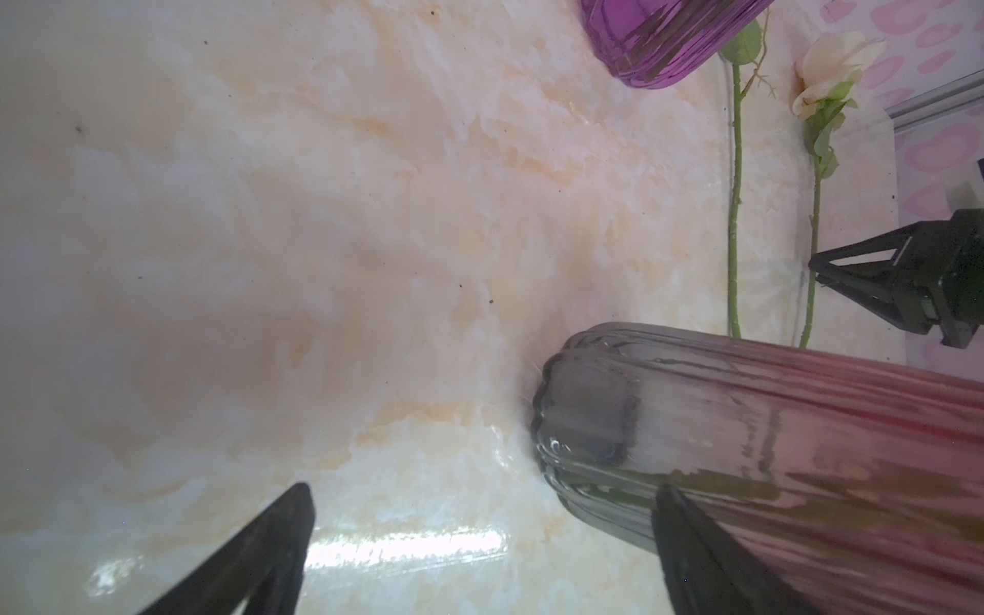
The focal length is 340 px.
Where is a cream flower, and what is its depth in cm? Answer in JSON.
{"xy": [835, 62], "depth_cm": 35.7}
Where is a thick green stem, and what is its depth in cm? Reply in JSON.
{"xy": [815, 219], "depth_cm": 38.0}
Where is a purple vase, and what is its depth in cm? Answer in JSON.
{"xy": [654, 39], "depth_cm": 22.2}
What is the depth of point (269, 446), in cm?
13.8
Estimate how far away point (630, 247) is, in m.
0.244
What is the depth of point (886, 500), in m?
0.087
